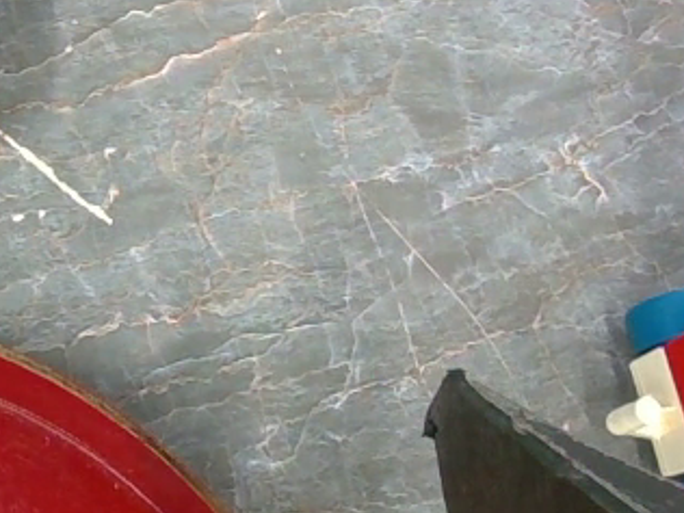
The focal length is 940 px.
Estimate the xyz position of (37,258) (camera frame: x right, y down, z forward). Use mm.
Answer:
(-90, 0, 267)

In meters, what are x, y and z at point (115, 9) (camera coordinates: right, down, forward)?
(-0.074, -0.081, 0.301)

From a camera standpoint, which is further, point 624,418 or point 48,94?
point 48,94

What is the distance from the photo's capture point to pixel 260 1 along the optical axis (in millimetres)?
310

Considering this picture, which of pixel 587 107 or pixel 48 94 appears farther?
pixel 587 107

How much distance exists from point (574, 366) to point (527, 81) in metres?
0.094

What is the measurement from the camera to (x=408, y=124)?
0.302 m

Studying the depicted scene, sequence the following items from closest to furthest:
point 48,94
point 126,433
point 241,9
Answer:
point 126,433, point 48,94, point 241,9

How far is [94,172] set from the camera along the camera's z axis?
27.9 cm

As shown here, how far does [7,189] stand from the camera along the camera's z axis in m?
0.272

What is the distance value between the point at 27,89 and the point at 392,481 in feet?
0.534

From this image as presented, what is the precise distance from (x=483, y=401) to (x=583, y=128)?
0.195 metres

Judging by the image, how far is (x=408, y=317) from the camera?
279mm

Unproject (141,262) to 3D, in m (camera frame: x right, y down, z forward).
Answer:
(-0.059, 0.002, 0.271)

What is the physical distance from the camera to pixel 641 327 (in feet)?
0.903

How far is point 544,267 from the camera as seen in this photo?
29.2 centimetres

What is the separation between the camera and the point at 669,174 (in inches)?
12.22

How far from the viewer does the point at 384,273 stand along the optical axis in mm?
283

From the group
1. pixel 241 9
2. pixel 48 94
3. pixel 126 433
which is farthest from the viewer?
pixel 241 9

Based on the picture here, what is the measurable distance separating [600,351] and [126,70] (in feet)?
0.546

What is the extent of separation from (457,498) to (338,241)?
0.149 meters

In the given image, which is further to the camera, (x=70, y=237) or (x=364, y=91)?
(x=364, y=91)

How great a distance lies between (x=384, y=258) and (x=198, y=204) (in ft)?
0.190
